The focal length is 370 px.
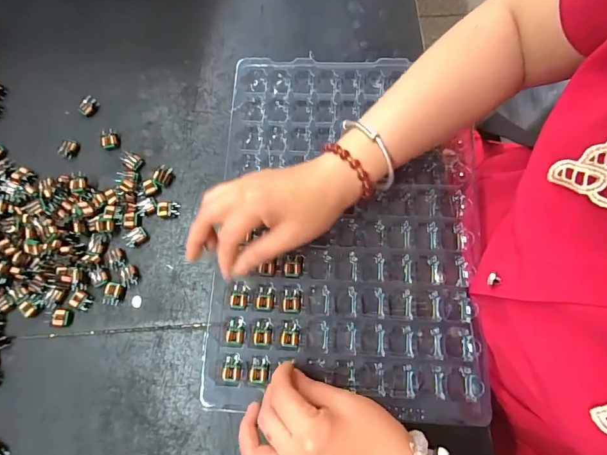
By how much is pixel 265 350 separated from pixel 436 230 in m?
0.185

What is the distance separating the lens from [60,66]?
0.418m

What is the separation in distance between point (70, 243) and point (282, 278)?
0.206m

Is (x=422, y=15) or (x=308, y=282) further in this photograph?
(x=422, y=15)

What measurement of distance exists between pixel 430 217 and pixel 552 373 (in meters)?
0.155

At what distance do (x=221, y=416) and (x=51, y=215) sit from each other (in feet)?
0.813

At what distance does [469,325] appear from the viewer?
1.008 ft

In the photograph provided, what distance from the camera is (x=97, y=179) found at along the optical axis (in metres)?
0.381

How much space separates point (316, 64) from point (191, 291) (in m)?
0.259

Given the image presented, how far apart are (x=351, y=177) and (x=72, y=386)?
12.03 inches

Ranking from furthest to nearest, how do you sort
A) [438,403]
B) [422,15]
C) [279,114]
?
[422,15]
[279,114]
[438,403]

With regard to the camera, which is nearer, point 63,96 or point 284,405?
point 284,405

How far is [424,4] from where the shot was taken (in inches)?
48.16

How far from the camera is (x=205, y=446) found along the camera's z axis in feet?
1.021

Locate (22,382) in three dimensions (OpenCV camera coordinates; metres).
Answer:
(-0.251, 0.139, 0.329)

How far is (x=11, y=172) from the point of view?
376 millimetres

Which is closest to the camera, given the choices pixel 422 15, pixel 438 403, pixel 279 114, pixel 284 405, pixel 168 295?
pixel 284 405

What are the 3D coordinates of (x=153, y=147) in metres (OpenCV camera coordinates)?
(-0.156, -0.083, 0.384)

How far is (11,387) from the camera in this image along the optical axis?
0.329 meters

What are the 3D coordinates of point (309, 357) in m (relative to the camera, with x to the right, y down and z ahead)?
(0.005, 0.110, 0.311)

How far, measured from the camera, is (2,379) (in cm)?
32.9

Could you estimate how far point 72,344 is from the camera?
0.337 meters
